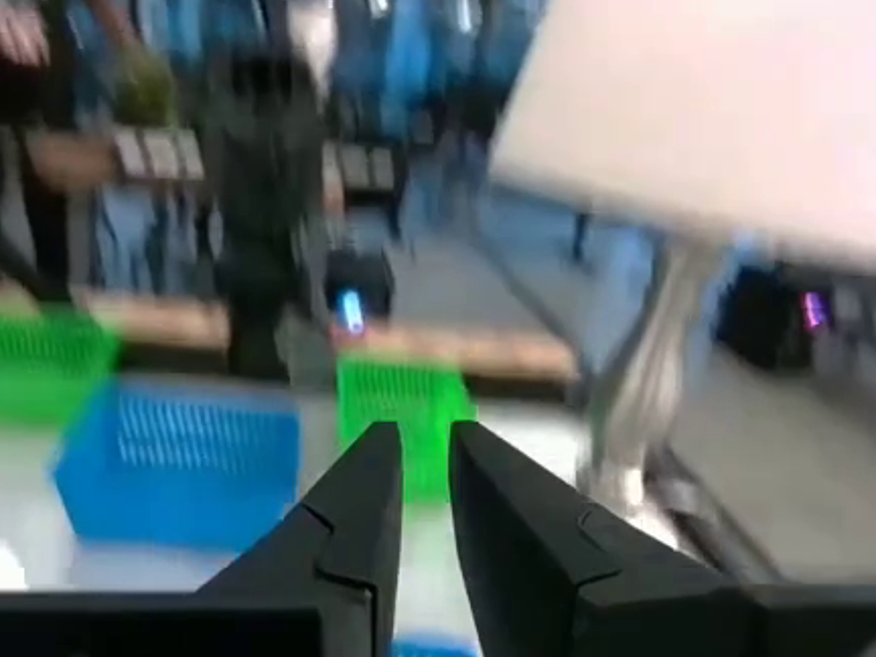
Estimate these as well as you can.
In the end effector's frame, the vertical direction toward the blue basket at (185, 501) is down.
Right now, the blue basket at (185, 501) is 13.6 inches from the gripper tips.
